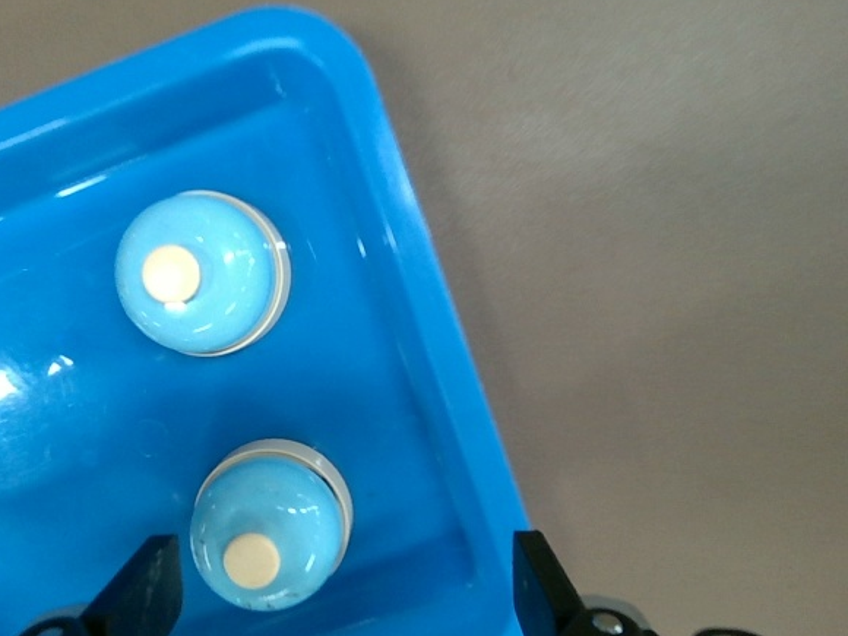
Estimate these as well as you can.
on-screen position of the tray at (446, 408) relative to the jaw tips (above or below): above
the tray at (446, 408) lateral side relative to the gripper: right
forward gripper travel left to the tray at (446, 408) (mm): 46
